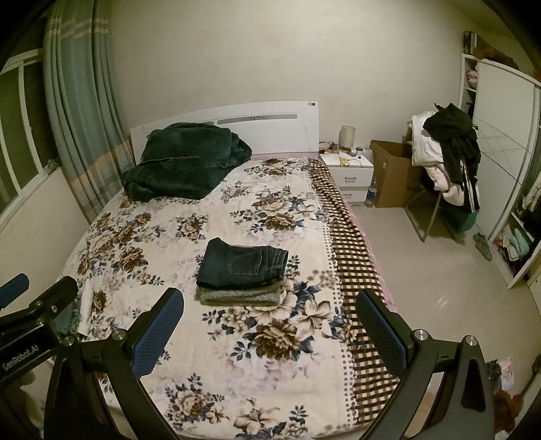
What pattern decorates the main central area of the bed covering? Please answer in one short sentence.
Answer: It bears a print of flowers and leaves in brown and dark tones on a pale background.
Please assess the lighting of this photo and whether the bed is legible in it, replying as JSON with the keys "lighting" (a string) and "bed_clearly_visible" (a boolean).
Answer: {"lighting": "bright indoor lighting", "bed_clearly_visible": true}
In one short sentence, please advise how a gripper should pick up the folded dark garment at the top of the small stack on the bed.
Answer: Grip all of its folded layers together and lift it slowly so that it does not unfold.
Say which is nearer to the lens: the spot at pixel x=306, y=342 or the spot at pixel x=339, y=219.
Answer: The spot at pixel x=306, y=342
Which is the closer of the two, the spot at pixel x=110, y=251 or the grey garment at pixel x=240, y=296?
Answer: The grey garment at pixel x=240, y=296
